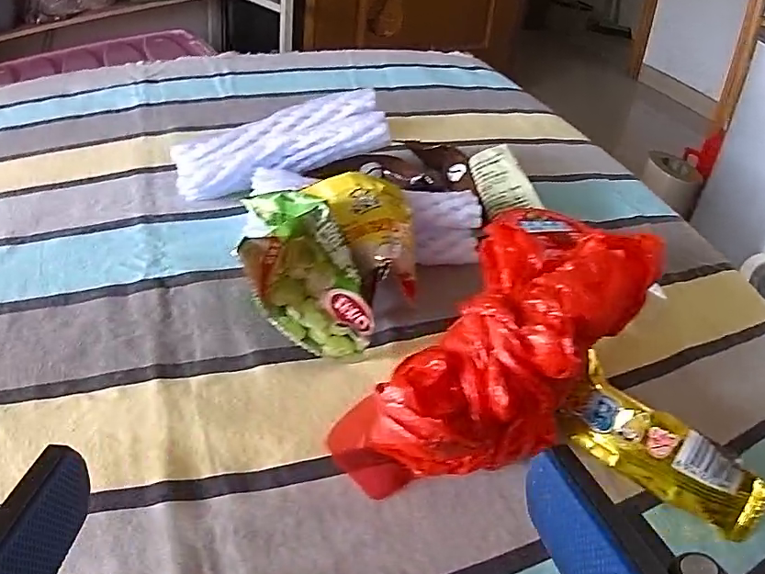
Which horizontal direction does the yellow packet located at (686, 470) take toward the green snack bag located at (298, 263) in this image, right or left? Left.
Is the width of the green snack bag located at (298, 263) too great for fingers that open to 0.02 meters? Yes.
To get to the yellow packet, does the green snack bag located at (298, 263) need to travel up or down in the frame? Down.
